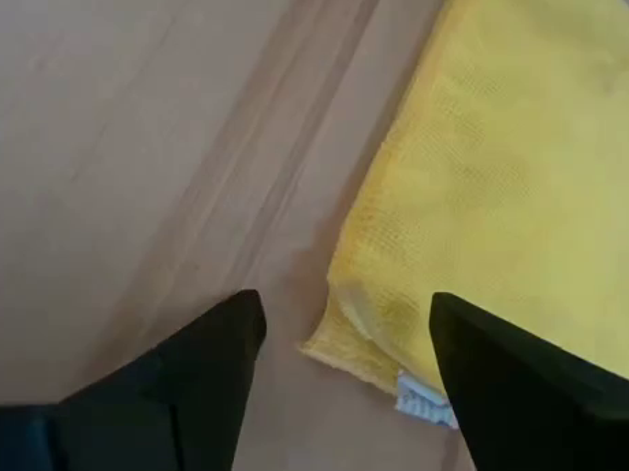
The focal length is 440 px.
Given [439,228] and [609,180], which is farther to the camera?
[609,180]

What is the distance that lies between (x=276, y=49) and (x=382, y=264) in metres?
0.06

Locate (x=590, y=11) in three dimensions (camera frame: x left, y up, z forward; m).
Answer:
(-0.108, 0.088, 0.173)

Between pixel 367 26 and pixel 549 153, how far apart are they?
81mm

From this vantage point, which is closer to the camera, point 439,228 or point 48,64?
point 48,64

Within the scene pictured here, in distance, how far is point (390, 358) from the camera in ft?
0.40

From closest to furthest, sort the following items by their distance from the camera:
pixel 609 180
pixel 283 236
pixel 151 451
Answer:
pixel 151 451
pixel 283 236
pixel 609 180

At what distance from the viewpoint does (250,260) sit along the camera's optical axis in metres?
0.11

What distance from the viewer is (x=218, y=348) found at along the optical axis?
0.236 feet

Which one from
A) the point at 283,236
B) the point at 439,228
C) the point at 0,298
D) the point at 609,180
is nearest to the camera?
the point at 0,298

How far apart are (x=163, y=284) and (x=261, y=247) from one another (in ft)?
0.08

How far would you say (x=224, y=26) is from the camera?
110 millimetres

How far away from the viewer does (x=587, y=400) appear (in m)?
0.06

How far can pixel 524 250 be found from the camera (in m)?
0.15

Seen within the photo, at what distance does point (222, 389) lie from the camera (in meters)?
0.07

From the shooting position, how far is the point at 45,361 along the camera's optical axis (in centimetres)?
8.8

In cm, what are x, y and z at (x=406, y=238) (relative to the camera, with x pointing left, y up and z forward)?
(-2.6, -0.1, 12.7)

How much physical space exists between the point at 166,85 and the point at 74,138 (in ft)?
0.08

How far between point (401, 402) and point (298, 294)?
0.137 feet

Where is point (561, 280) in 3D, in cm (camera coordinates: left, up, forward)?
(-8.7, -1.6, 15.6)

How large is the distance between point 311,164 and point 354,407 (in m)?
0.07

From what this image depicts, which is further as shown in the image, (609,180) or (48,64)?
(609,180)

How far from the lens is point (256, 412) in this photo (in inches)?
4.17
